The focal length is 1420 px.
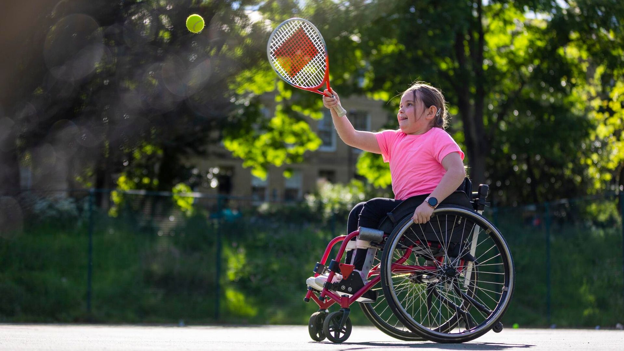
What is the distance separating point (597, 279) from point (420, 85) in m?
11.5

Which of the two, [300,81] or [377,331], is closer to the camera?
[300,81]

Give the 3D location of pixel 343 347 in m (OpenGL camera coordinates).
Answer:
(0.17, -0.94, -7.76)

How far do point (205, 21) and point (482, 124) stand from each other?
1674 cm

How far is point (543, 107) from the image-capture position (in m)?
33.2

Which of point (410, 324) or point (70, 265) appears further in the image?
point (70, 265)

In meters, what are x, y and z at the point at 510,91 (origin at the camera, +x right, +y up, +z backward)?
(4.77, 2.03, -34.06)

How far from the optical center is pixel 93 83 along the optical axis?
647 inches

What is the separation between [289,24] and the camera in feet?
33.9

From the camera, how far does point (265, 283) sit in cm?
2267

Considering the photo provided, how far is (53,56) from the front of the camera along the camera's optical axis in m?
15.8

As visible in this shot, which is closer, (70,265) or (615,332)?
(615,332)

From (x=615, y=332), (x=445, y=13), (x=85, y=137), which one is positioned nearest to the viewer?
(x=615, y=332)

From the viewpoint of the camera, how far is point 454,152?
28.6 ft

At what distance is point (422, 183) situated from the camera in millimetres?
8867

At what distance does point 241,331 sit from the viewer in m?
14.4

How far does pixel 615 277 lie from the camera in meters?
19.4

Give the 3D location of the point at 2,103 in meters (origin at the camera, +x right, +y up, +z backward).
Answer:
(-3.56, 0.83, -16.30)

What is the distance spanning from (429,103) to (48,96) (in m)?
8.31

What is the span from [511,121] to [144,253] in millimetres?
18839

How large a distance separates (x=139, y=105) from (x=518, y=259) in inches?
314

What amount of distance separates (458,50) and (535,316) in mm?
11281

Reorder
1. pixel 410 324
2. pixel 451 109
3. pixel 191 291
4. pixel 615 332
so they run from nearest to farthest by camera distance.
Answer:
1. pixel 410 324
2. pixel 615 332
3. pixel 191 291
4. pixel 451 109
